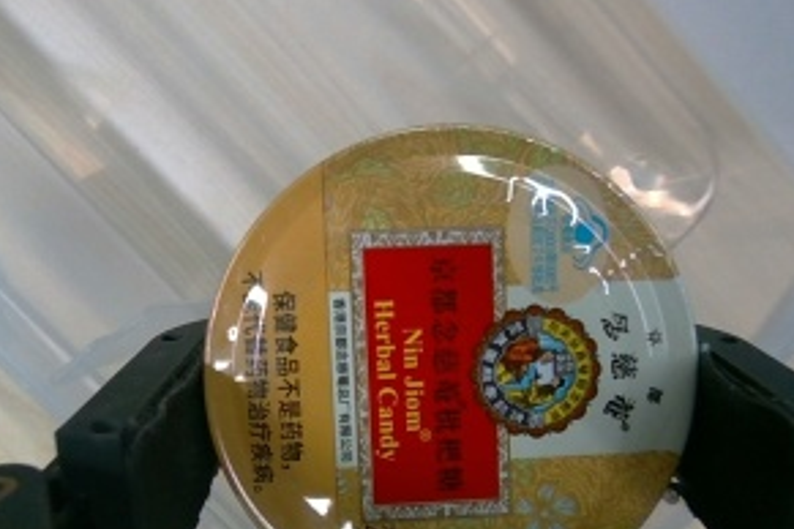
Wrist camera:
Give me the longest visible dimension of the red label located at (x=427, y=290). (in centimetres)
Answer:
It's about 3.4 centimetres long.
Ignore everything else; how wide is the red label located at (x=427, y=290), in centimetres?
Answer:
Around 1.3 centimetres, I'd say.
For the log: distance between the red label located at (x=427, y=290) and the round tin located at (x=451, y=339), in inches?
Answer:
approx 0.3 inches
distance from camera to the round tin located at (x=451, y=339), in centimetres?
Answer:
Roughly 7.9 centimetres.
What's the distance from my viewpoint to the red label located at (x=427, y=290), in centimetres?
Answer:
It's 7.9 centimetres away.
